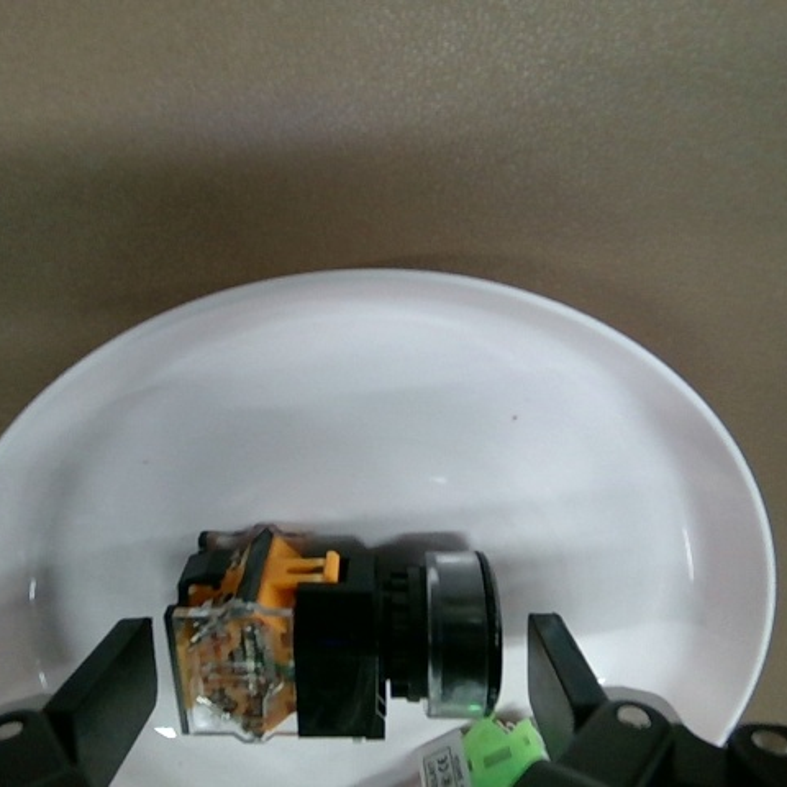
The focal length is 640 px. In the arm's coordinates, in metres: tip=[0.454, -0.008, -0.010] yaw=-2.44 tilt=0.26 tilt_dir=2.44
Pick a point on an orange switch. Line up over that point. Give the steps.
Orange switch: at (330, 635)
Where the gripper would land: (340, 627)
Error right in the picture ≈ -0.001 m
Error up in the picture ≈ 0.025 m
Picture right, in the arm's axes = (cos(yaw), sin(yaw)) = (cos(-2.44), sin(-2.44)) = (-0.764, -0.645)
Picture up, in the arm's axes = (-sin(yaw), cos(yaw)) = (0.645, -0.764)
Move = error right × picture right + error up × picture up = -0.001 × (-0.764, -0.645) + 0.025 × (0.645, -0.764) = (0.017, -0.018) m
Goal = tip + move = (0.454, -0.008) + (0.017, -0.018) = (0.471, -0.026) m
Distance to move = √(0.017² + (-0.018)²) = 0.025 m
Lined up to begin with (within 0.02 m)? 0.025 ≥ 0.02, so no
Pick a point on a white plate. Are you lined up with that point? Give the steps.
White plate: at (379, 412)
Where the gripper would land: (340, 627)
Error right in the picture ≈ 0.011 m
Error up in the picture ≈ 0.061 m
Picture right, in the arm's axes = (cos(yaw), sin(yaw)) = (cos(-2.44), sin(-2.44)) = (-0.764, -0.645)
Picture up, in the arm's axes = (-sin(yaw), cos(yaw)) = (0.645, -0.764)
Move = error right × picture right + error up × picture up = 0.011 × (-0.764, -0.645) + 0.061 × (0.645, -0.764) = (0.031, -0.054) m
Goal = tip + move = (0.454, -0.008) + (0.031, -0.054) = (0.485, -0.062) m
Distance to move = √(0.031² + (-0.054)²) = 0.062 m
Lined up (within 0.02 m)? 0.062 ≥ 0.02, so no
